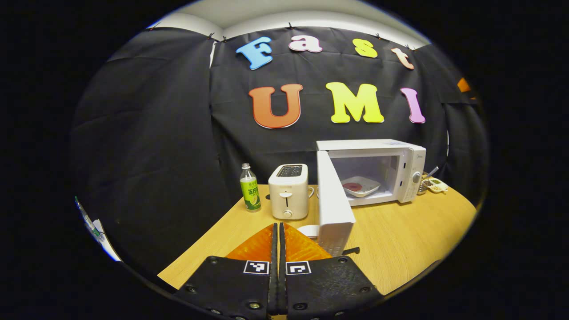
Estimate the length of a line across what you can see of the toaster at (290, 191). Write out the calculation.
Physical size ≈ 11.4 cm
Edge pixels: (269, 192), (307, 191)
Size in the image = √((307 − 269)² + (192 − 191)²) = 38 px
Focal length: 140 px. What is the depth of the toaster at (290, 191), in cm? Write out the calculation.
Distance = focal length × physical size ÷ size in the image = 140 × 11.4 ÷ 38 = 42.0 cm
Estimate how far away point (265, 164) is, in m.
0.79
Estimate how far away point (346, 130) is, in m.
0.73
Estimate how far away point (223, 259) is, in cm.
6.3
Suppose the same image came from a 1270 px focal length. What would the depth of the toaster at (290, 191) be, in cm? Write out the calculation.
Distance = focal length × physical size ÷ size in the image = 1270 × 11.4 ÷ 38 = 381.0 cm
